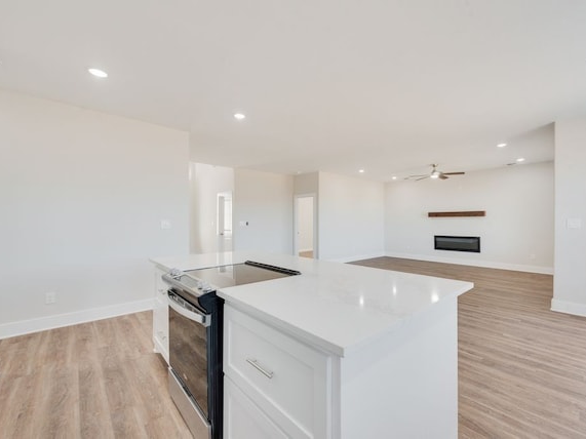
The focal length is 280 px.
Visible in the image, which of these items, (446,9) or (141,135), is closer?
(446,9)

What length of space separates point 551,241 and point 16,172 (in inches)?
352

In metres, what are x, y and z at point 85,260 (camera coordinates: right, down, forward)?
(-2.40, 0.47, 3.34)

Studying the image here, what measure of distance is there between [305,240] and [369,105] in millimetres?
7587

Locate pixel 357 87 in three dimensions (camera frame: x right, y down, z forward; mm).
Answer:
(632, -1275, 2646)

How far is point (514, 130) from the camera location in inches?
150

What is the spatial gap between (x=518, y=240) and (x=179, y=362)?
7.50 metres

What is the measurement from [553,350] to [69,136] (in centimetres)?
543

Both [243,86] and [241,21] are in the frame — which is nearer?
[241,21]

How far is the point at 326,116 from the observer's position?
3403 millimetres

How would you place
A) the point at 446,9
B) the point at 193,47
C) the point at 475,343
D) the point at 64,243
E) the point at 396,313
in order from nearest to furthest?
the point at 396,313
the point at 446,9
the point at 193,47
the point at 475,343
the point at 64,243

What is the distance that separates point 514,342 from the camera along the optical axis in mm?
2635

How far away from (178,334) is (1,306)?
2.54 meters

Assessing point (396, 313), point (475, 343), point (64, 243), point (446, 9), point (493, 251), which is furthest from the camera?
point (493, 251)

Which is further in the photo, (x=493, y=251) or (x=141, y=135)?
(x=493, y=251)

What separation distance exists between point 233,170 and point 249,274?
553 cm

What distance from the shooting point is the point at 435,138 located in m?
4.25

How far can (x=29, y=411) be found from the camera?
184 centimetres

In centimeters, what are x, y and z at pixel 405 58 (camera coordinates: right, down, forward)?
(90, -127, 215)

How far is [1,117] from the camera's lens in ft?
9.52

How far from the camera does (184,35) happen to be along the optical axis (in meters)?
1.97

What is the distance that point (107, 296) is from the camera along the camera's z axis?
3.47 m

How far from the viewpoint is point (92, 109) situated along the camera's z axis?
3310 millimetres
